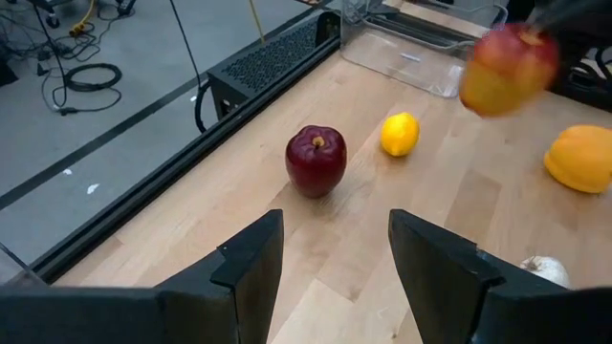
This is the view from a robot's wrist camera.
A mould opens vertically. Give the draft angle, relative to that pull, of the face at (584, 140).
about 66 degrees
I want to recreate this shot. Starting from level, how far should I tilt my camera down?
about 51 degrees
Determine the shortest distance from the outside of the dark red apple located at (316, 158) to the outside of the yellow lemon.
about 9.1 cm
